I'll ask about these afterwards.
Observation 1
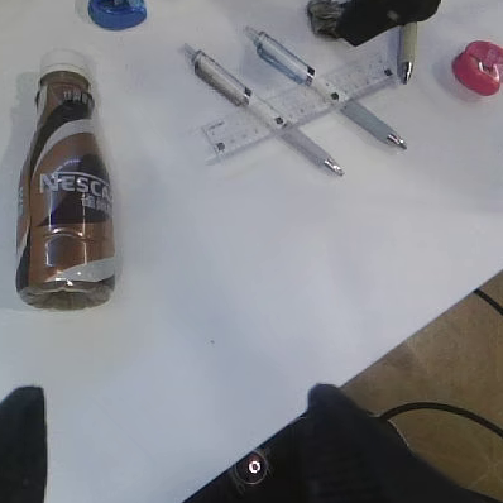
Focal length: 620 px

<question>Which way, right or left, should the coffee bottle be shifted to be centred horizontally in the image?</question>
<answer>Right.</answer>
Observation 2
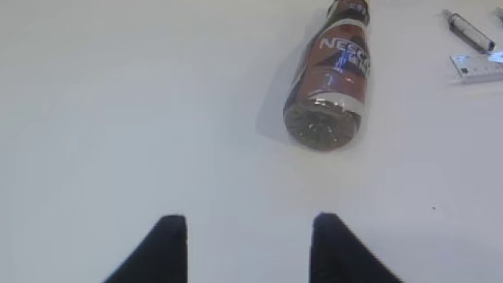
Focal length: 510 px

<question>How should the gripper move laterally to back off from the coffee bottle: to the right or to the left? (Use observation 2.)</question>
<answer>Left.</answer>
